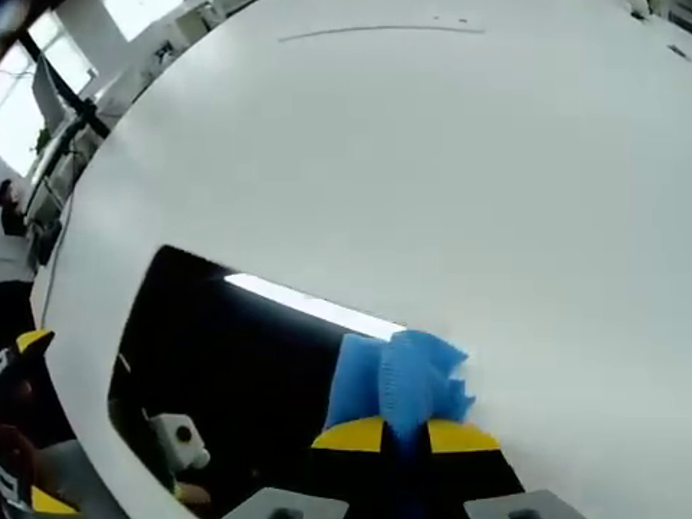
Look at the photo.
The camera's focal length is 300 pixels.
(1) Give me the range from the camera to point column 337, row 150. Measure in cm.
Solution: 21.0 cm
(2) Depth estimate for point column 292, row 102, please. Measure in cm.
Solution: 25.9 cm
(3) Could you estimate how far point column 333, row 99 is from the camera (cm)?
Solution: 24.3 cm
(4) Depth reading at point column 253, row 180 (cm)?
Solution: 22.3 cm
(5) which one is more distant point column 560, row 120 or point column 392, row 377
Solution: Point column 560, row 120
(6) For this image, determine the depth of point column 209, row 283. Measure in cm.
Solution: 18.5 cm
